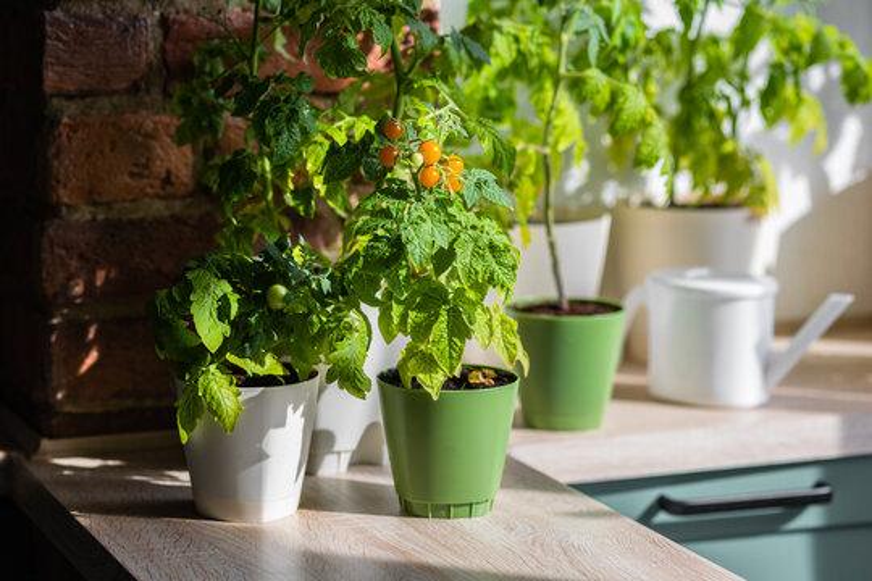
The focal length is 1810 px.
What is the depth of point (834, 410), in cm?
227.1
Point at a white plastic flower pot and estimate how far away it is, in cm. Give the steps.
Location: (352, 415)
Opposite edges: (330, 473), (377, 310)
Apparent size = √((377 - 330)² + (473 - 310)²) = 170 px
True size ≈ 18.5 cm
Depth = focal length × true size / apparent size = 1810 × 18.5 / 170 = 197.0 cm
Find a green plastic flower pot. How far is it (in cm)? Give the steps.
Location: (448, 447)
Opposite edges: (440, 517), (452, 391)
Apparent size = √((452 - 440)² + (517 - 391)²) = 127 px
True size ≈ 12.6 cm
Depth = focal length × true size / apparent size = 1810 × 12.6 / 127 = 179.6 cm
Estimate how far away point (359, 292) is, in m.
1.719
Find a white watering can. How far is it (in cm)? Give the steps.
Location: (719, 334)
Opposite edges: (624, 328), (819, 336)
Apparent size = √((819 - 624)² + (336 - 328)²) = 195 px
True size ≈ 24.7 cm
Depth = focal length × true size / apparent size = 1810 × 24.7 / 195 = 229.3 cm
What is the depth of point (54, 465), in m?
2.003
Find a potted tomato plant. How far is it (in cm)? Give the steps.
Location: (438, 313)
Opposite edges: (415, 97), (457, 517)
Apparent size = √((457 - 415)² + (517 - 97)²) = 422 px
True size ≈ 40.3 cm
Depth = focal length × true size / apparent size = 1810 × 40.3 / 422 = 172.9 cm
